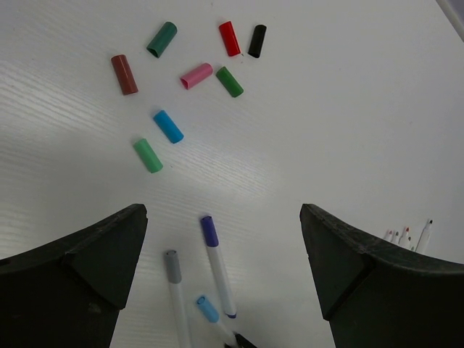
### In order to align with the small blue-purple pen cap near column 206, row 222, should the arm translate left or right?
Left

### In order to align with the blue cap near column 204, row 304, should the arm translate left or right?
Left

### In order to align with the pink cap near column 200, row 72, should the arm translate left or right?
Left

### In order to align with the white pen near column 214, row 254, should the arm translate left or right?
Left

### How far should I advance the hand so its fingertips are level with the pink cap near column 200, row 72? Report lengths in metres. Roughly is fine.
0.16 m

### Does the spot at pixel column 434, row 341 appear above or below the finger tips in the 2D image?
Below

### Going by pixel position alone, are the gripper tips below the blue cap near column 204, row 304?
No

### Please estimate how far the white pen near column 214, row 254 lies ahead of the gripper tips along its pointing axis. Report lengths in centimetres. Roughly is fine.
4 cm

